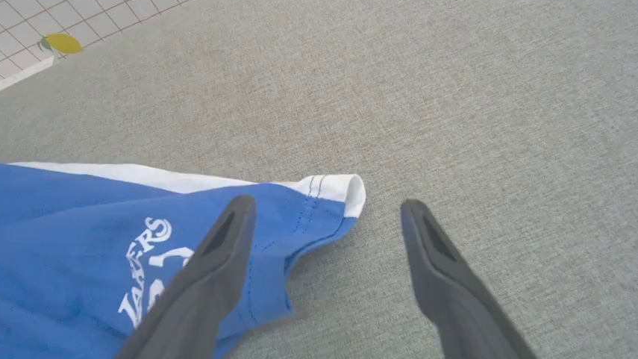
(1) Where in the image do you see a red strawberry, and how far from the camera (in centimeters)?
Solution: not found
(2) Does the gap between the lens and pixel 322,19 exceed 55cm? (yes/no)
Solution: no
(3) At which pixel can you see the white-edged hem, and how far away, in centimeters?
Solution: 350,189, 17cm
